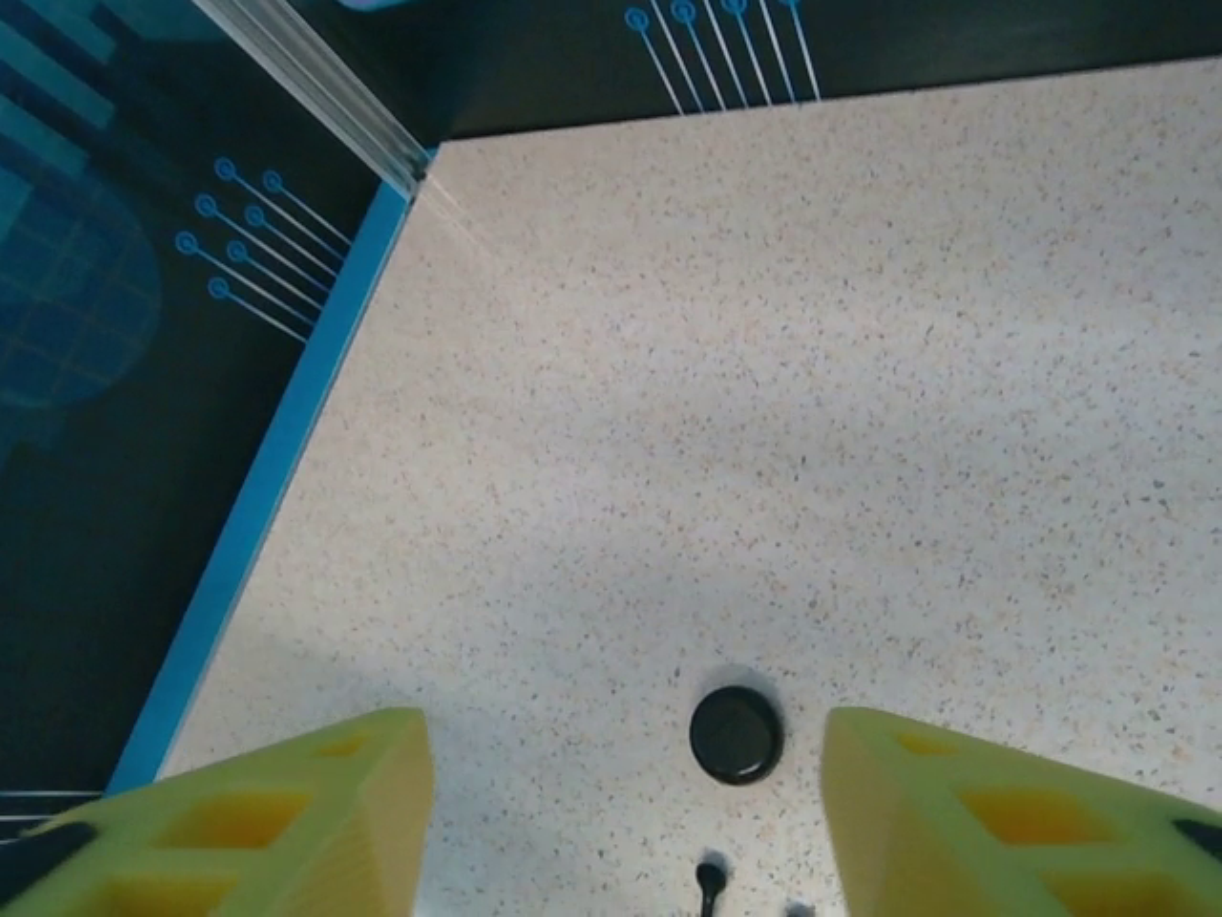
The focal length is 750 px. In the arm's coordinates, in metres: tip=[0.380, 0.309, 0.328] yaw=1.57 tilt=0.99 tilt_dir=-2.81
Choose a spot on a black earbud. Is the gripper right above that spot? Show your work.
Black earbud: at (711, 881)
Where the gripper would land: (925, 804)
Offset right in the picture ≈ -0.105 m
Offset up in the picture ≈ -0.033 m
Picture right, in the arm's axes = (cos(yaw), sin(yaw)) = (cos(1.57), sin(1.57)) = (0.001, 1.000)
Picture up, in the arm's axes = (-sin(yaw), cos(yaw)) = (-1.000, 0.001)
Move = offset right * picture right + offset up * picture up = -0.105 * (0.001, 1.000) + (-0.033) * (-1.000, 0.001) = (0.033, -0.105) m
Target = tip + move = (0.380, 0.309) + (0.033, -0.105) = (0.413, 0.204) m
Length of the move = sqrt(0.033^2 + (-0.105)^2) = 0.110 m
Lined up (within 0.02 m)? 0.110 >= 0.02, so no
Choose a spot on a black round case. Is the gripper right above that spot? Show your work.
Black round case: at (736, 734)
Where the gripper would land: (925, 804)
Offset right in the picture ≈ -0.083 m
Offset up in the picture ≈ 0.034 m
Picture right, in the arm's axes = (cos(yaw), sin(yaw)) = (cos(1.57), sin(1.57)) = (0.001, 1.000)
Picture up, in the arm's axes = (-sin(yaw), cos(yaw)) = (-1.000, 0.001)
Move = offset right * picture right + offset up * picture up = -0.083 * (0.001, 1.000) + 0.034 * (-1.000, 0.001) = (-0.034, -0.083) m
Target = tip + move = (0.380, 0.309) + (-0.034, -0.083) = (0.346, 0.226) m
Length of the move = sqrt((-0.034)^2 + (-0.083)^2) = 0.090 m
Lined up (within 0.02 m)? 0.090 >= 0.02, so no
